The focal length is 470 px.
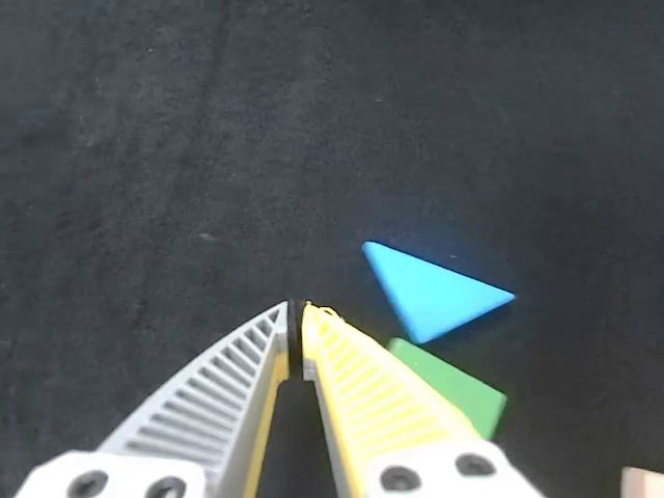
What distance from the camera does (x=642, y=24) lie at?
17.6 centimetres

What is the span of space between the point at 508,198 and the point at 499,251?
0.019 meters

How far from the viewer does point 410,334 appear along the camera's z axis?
14.4 centimetres

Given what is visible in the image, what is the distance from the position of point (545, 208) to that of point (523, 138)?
2.5 cm

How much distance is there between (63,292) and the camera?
142 mm

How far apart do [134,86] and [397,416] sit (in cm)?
13.6

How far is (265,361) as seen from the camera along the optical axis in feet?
0.345

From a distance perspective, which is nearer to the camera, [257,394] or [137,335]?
[257,394]

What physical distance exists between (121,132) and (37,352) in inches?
2.85

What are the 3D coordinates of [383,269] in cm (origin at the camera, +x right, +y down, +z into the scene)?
(1.9, 0.8, 14.1)

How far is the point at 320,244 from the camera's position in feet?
0.490

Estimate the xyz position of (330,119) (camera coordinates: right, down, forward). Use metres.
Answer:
(0.003, -0.042, 0.160)

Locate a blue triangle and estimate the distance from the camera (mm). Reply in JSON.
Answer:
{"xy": [436, 294], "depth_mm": 139}

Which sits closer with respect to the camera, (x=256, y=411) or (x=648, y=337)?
(x=256, y=411)

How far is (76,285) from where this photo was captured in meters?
0.143

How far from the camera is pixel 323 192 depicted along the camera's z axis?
154 millimetres

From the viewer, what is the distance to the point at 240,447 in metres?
0.085
